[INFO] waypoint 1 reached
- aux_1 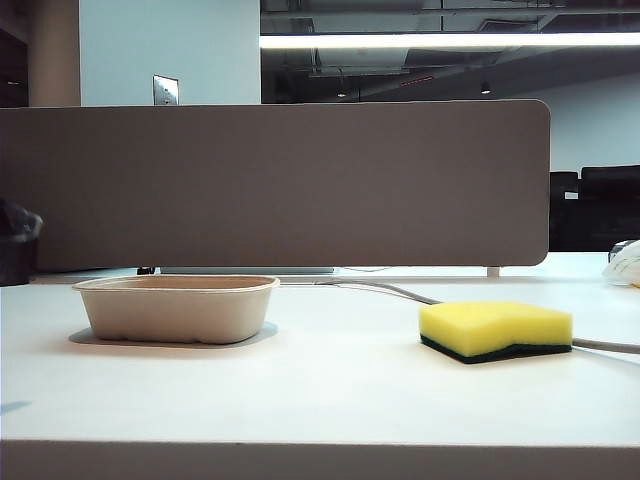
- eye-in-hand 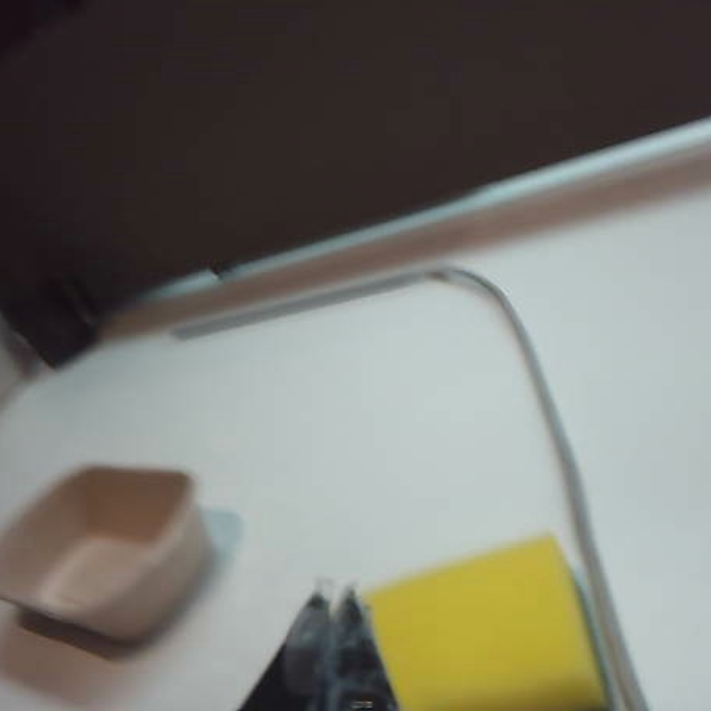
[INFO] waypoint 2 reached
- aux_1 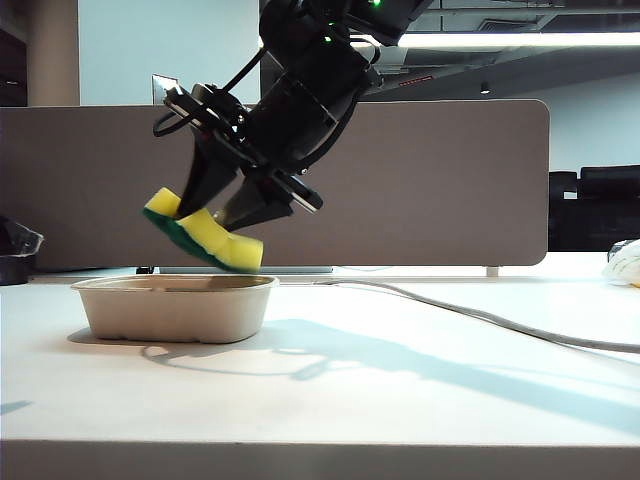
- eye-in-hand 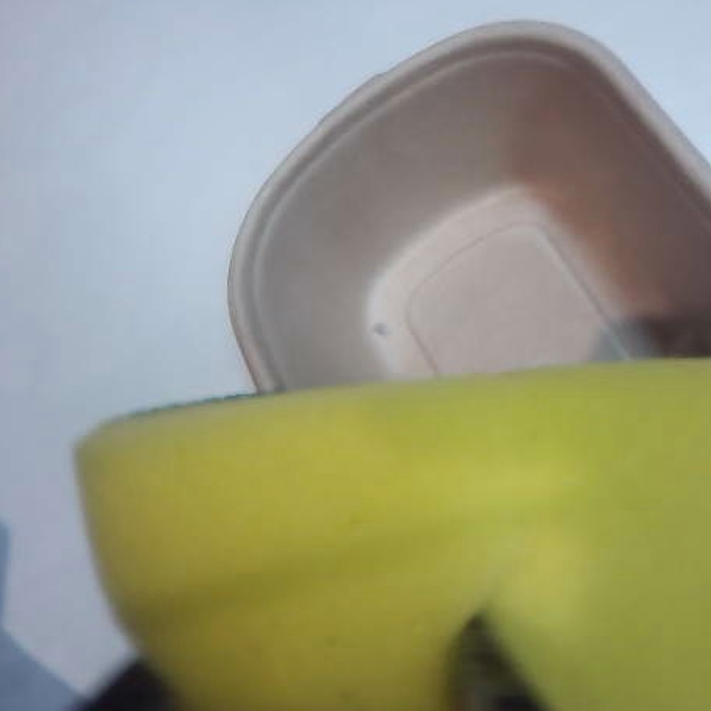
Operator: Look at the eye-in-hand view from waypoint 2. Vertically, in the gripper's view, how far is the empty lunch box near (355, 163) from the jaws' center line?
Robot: up: 0.7 inches
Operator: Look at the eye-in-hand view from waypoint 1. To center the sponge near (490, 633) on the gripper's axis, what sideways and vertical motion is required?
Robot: right: 1.8 inches; down: 6.7 inches
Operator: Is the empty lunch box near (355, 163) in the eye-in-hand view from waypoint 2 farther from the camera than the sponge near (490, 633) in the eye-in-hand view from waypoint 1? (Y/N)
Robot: N
